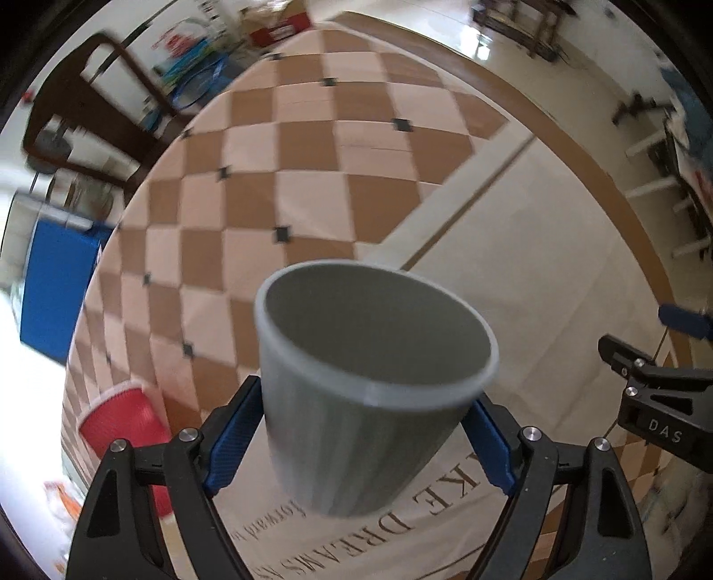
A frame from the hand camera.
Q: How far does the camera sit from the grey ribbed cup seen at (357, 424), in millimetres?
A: About 70 millimetres.
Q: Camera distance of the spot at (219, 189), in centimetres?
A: About 18.1 centimetres.
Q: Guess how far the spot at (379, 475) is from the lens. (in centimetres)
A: About 8.2 centimetres.
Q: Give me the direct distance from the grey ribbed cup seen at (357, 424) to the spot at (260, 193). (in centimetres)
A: About 16.8 centimetres.
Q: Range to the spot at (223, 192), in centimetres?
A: About 18.0 centimetres.
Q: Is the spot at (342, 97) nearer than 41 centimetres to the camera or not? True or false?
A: True.
